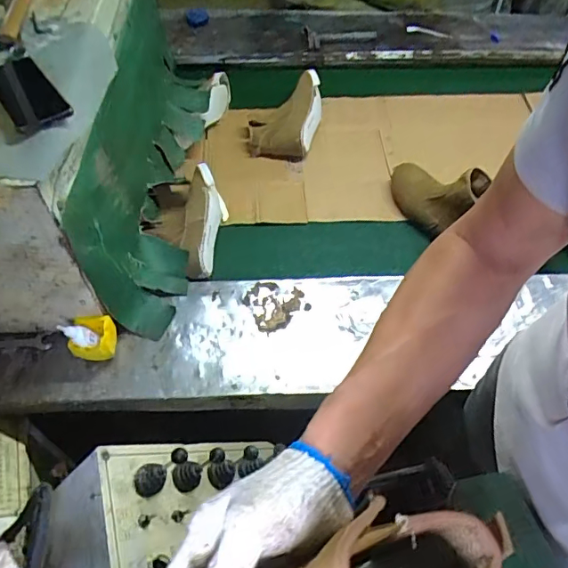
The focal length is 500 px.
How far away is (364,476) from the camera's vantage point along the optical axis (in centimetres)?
36.7

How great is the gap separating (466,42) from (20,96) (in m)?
1.205

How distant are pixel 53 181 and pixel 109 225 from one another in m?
0.165

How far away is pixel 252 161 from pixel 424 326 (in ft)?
2.801

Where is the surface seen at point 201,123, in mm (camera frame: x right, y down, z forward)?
(-194, -379, 1183)

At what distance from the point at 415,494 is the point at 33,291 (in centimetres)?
61.6

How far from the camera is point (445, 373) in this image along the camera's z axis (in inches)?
16.10

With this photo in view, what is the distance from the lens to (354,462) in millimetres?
362

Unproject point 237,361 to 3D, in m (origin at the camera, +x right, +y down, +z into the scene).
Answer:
(-0.079, 0.132, 0.847)

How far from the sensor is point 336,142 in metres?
1.229

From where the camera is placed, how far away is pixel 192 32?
4.575 ft

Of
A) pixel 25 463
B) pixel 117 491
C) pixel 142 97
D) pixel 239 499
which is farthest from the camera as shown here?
pixel 142 97

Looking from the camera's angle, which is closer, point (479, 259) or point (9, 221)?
point (479, 259)

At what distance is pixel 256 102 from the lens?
4.305ft

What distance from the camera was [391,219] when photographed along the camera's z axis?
1100 millimetres

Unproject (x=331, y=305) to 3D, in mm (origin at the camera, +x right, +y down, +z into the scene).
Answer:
(86, 40, 910)

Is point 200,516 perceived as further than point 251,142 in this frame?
No

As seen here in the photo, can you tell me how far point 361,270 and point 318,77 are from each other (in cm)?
54.3

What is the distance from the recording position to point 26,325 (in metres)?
0.847

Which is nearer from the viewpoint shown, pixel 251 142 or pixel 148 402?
pixel 148 402

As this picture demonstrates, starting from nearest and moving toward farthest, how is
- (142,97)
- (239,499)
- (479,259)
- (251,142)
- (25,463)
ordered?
(239,499), (479,259), (25,463), (142,97), (251,142)

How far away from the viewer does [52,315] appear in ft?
2.683

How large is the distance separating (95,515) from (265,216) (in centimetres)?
67.0
